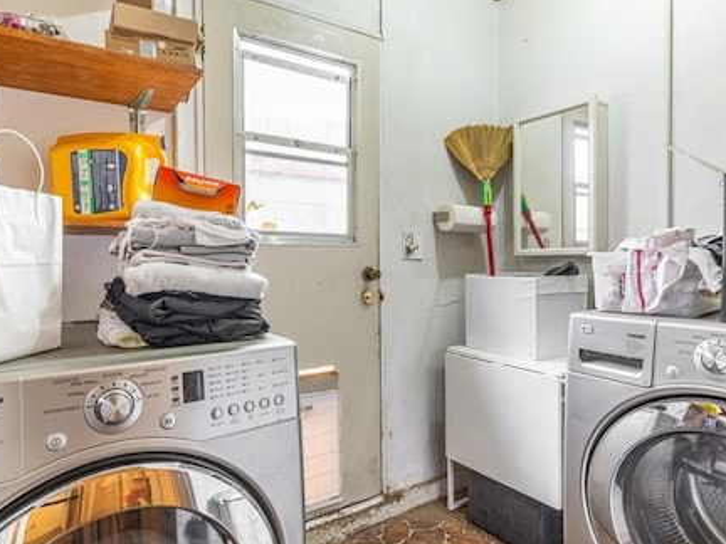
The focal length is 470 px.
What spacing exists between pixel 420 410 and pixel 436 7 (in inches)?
73.5

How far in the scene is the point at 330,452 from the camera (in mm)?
1864

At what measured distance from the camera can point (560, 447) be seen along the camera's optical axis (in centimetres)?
159

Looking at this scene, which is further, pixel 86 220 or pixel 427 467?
pixel 427 467

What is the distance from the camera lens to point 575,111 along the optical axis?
6.62 ft

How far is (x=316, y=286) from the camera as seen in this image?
6.08 ft

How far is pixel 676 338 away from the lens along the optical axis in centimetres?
103

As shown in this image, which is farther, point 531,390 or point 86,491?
point 531,390

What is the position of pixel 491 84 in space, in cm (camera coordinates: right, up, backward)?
(65, 95, -242)

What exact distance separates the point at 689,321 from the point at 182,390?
1063mm

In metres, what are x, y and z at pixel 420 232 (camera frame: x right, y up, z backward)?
(0.26, 0.18, -2.15)

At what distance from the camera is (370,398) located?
6.53 feet

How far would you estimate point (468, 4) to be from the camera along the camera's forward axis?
231 centimetres

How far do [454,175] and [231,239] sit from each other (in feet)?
5.03

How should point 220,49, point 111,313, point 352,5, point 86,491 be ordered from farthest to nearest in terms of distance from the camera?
point 352,5 > point 220,49 > point 111,313 > point 86,491

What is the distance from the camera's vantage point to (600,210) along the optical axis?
1.98 m

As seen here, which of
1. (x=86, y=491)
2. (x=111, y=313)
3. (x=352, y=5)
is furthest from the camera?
(x=352, y=5)

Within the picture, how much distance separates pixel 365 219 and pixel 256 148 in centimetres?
53

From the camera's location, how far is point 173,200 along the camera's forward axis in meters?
1.07

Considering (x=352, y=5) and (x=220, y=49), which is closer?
(x=220, y=49)

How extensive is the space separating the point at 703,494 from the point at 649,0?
178 centimetres

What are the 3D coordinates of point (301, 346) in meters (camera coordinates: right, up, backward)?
(-0.24, -0.29, -1.81)

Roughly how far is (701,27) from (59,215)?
2144 mm
